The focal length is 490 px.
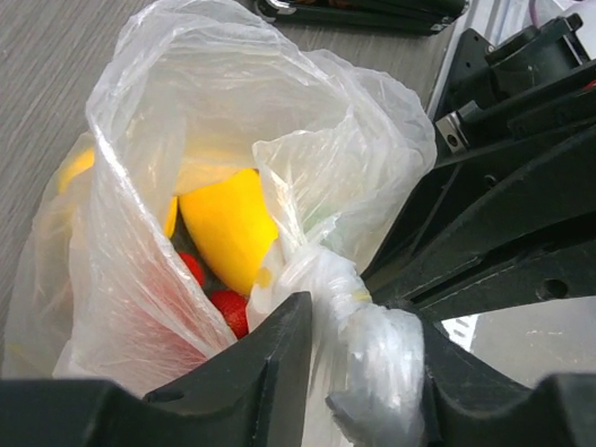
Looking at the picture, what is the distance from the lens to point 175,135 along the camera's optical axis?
0.741 ft

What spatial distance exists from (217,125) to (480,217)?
0.13 metres

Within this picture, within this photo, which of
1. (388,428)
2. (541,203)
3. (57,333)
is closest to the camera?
(388,428)

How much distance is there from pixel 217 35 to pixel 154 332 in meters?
0.12

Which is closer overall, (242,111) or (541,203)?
(541,203)

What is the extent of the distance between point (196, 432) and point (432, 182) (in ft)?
0.53

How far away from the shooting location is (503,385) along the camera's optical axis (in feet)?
0.23

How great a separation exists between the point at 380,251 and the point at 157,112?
0.360 ft

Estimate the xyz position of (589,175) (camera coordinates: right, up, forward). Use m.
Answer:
(0.079, 0.013, 0.124)

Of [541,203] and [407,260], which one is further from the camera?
[407,260]

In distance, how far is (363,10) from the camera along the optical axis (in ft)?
1.46

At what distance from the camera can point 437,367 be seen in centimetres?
8.7

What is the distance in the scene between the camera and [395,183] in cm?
19.5

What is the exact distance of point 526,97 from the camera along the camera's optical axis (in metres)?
0.16

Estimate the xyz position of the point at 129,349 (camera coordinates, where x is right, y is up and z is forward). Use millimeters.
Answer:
(-65, -49, 197)

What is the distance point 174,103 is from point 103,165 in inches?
1.82

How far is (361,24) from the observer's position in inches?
18.33

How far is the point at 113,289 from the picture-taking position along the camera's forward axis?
0.637 ft

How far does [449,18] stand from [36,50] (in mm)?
359

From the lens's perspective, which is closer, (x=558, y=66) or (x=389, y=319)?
(x=389, y=319)

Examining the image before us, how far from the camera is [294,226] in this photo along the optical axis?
0.572 ft

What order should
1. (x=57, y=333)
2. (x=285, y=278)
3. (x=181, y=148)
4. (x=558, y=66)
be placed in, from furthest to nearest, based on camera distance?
1. (x=558, y=66)
2. (x=57, y=333)
3. (x=181, y=148)
4. (x=285, y=278)

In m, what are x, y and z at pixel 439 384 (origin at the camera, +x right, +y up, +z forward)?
(0.022, -0.025, 0.074)
